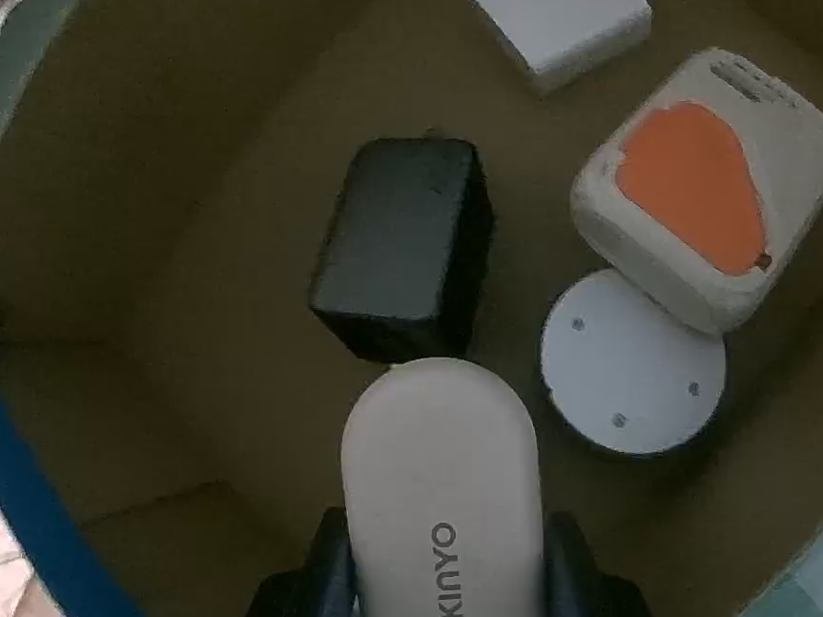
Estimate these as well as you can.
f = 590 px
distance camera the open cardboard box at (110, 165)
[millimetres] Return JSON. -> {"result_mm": 181}
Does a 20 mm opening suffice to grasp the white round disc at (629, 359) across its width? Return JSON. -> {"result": false}
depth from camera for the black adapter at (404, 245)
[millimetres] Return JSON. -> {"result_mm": 161}
